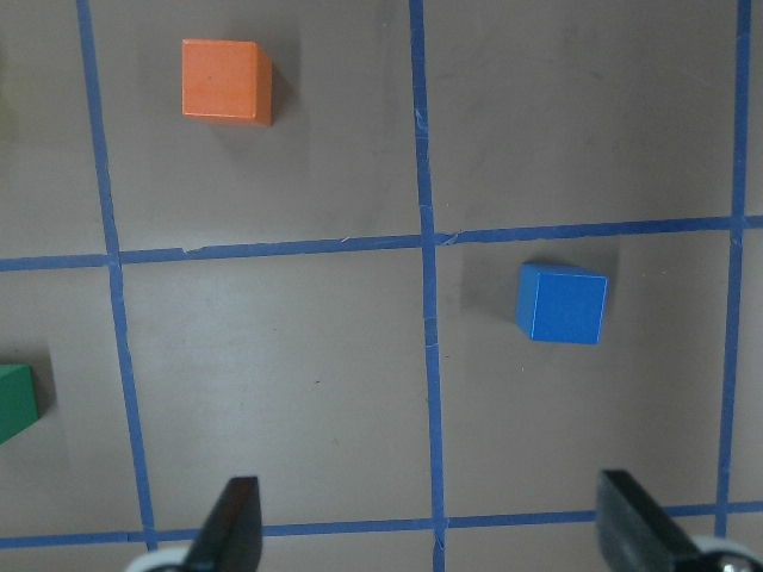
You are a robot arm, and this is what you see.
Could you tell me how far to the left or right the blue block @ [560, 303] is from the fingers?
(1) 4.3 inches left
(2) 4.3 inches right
2
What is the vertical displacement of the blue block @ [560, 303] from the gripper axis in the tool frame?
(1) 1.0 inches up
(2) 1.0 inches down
1
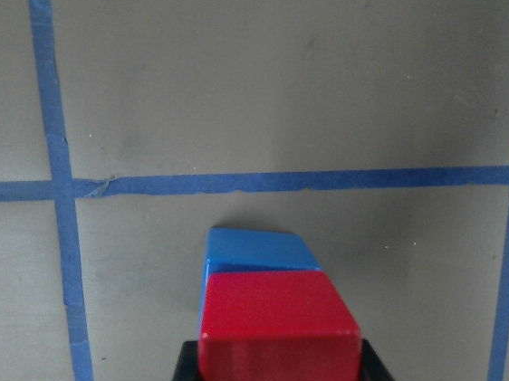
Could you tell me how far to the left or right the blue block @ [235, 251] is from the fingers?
0.6 inches left
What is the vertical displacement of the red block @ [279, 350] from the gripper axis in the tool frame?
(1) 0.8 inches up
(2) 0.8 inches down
1
